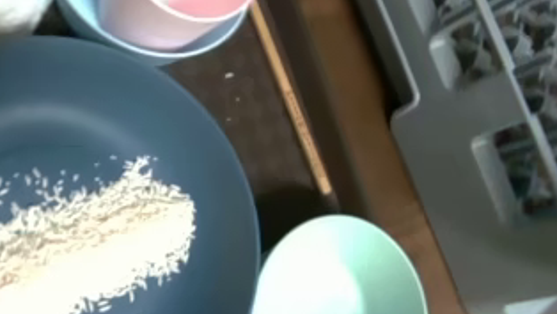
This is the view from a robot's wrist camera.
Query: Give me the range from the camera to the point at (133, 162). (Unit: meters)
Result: Looking through the camera, the point at (133, 162) is about 0.324 m away.
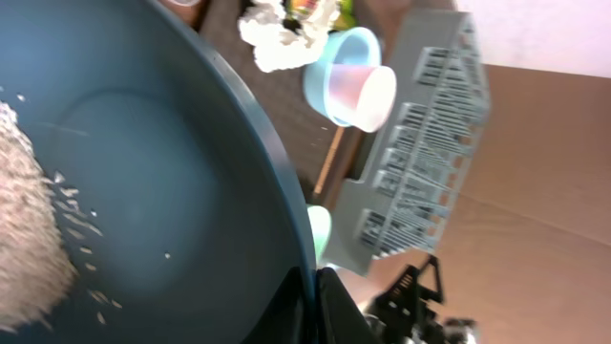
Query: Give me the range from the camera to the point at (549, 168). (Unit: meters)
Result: Looking through the camera, the point at (549, 168) is about 0.855 m away.
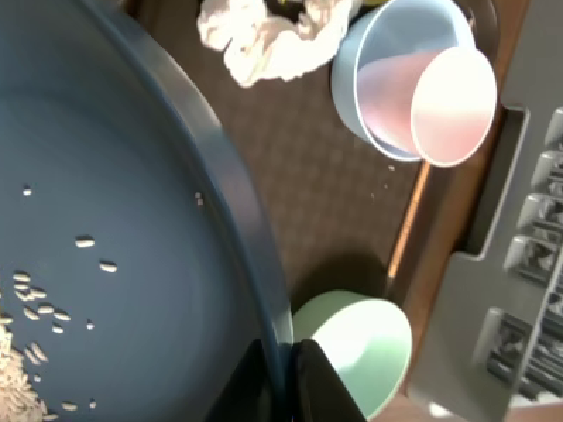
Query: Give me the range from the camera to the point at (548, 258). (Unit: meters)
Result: Looking through the camera, the point at (548, 258) is about 0.394 m away.
